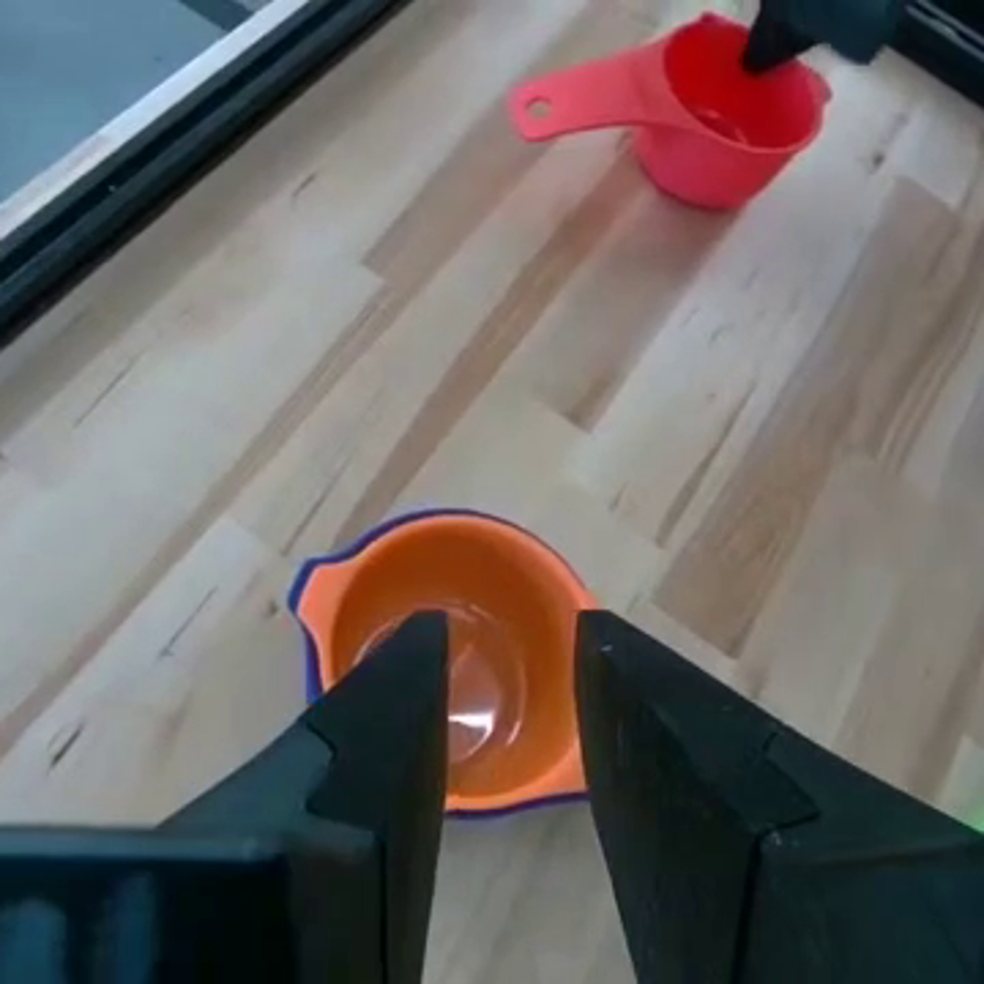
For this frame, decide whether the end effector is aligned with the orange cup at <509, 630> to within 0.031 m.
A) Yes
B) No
B
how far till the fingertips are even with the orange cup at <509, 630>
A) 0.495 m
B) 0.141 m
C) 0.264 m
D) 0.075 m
B
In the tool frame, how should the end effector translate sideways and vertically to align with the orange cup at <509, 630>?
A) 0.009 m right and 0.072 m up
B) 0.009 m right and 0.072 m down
B
